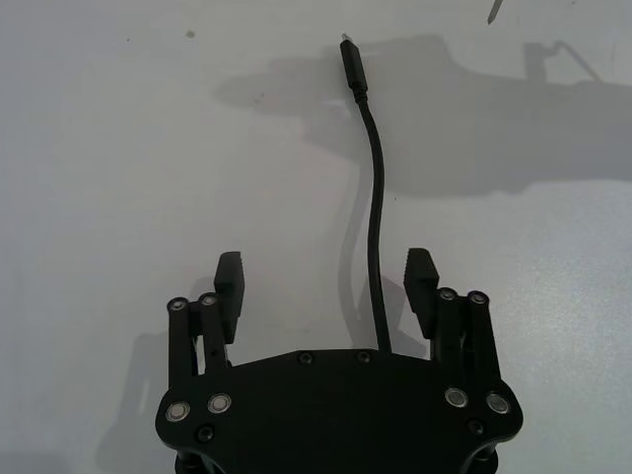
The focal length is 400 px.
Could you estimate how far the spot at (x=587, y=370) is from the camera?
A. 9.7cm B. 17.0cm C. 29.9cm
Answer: B
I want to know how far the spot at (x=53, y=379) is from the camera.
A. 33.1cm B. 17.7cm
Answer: B
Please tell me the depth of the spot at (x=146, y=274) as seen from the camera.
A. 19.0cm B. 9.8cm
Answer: A
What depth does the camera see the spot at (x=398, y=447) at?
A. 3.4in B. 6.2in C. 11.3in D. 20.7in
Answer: A
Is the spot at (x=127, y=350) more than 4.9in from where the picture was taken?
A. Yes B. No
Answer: A
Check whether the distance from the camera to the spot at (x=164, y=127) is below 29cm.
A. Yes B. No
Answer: A
